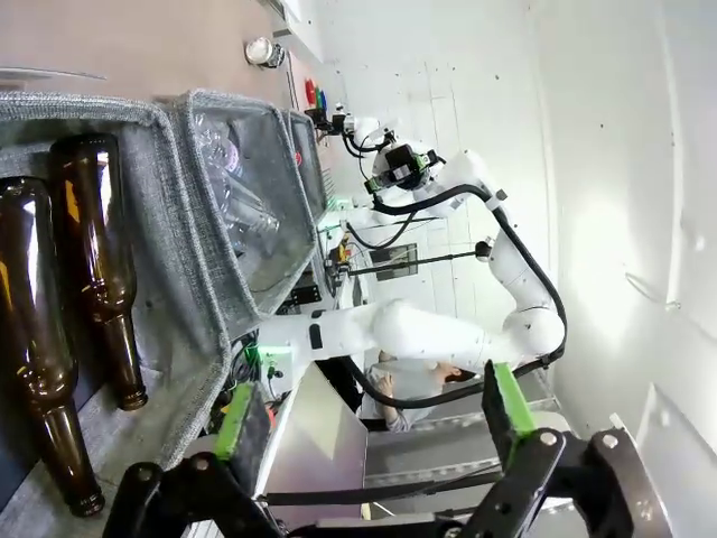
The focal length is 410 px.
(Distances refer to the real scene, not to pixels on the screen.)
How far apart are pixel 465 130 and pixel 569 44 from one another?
1175 mm

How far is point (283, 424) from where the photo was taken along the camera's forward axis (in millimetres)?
911

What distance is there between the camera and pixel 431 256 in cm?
349.1

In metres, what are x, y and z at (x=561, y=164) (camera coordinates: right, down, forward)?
(1.714, -0.937, 3.057)

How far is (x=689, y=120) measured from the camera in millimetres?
1555

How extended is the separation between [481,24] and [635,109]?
162.2 cm

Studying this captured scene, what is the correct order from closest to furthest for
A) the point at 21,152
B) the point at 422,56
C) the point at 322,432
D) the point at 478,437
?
the point at 21,152
the point at 322,432
the point at 422,56
the point at 478,437

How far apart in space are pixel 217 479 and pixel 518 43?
12.533 feet

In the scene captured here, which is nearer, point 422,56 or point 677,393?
point 677,393

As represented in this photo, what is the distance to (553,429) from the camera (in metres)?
0.093

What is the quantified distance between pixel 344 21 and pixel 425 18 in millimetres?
686

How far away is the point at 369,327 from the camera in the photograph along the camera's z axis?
0.898 m

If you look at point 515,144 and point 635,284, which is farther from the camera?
point 515,144

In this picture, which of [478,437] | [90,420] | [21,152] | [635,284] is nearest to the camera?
[21,152]

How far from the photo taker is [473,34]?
296.7cm

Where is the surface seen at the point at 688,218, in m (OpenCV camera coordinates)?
(1.852, -0.321, 1.731)

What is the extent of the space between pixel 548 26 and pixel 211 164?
3400 millimetres

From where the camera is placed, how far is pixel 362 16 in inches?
116.37

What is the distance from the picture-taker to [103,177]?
0.687 feet

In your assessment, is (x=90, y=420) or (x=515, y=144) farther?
(x=515, y=144)

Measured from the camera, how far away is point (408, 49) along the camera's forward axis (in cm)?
303.5

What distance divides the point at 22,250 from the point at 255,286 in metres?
0.327

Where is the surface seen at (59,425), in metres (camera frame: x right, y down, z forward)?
(-0.152, 0.076, 0.156)
